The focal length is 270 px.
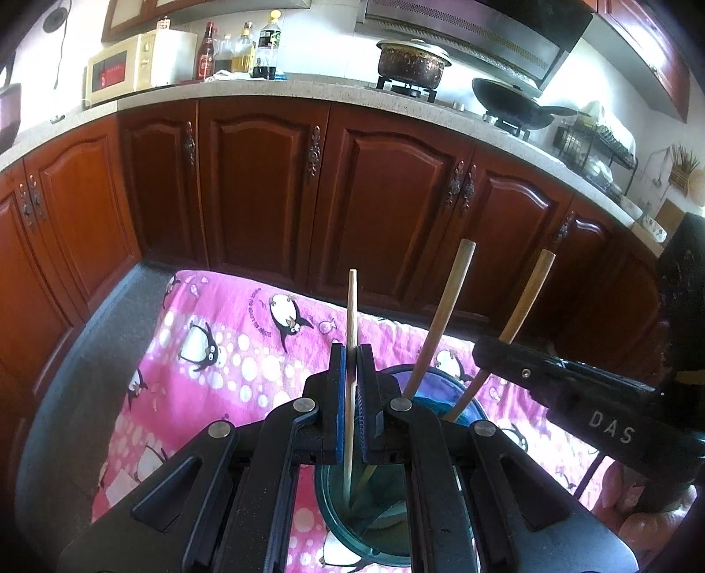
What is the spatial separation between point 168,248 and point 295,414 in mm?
1123

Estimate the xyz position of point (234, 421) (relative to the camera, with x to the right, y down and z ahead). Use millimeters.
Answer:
(-108, 125, 218)

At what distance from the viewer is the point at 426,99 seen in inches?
29.60

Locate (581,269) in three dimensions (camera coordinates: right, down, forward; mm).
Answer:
(913, -73, 772)

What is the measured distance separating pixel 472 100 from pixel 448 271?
805 millimetres

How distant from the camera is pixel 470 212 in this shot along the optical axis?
2.370 feet

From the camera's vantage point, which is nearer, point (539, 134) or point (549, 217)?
point (549, 217)

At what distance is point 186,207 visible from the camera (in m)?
0.788

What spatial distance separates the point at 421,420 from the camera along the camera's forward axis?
72mm

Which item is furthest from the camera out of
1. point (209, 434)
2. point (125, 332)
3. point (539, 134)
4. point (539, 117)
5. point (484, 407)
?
point (539, 134)

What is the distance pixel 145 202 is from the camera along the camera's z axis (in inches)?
30.59

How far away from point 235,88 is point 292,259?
22.97 inches

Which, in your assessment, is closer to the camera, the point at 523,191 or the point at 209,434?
the point at 209,434

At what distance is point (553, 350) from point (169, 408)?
1450mm

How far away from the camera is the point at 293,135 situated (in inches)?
24.81

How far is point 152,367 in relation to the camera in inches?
9.42

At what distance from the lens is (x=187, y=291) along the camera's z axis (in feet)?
0.951

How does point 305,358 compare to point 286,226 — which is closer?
point 305,358

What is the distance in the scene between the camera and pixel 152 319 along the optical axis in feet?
2.711

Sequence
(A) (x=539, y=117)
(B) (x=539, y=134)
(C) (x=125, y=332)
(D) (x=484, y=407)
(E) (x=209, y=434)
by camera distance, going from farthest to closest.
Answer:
(B) (x=539, y=134) → (C) (x=125, y=332) → (A) (x=539, y=117) → (D) (x=484, y=407) → (E) (x=209, y=434)

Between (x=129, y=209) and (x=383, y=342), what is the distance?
1.104 meters

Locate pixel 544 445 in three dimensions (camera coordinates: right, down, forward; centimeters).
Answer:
(25.5, 20.5, 24.0)

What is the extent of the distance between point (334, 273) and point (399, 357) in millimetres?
676
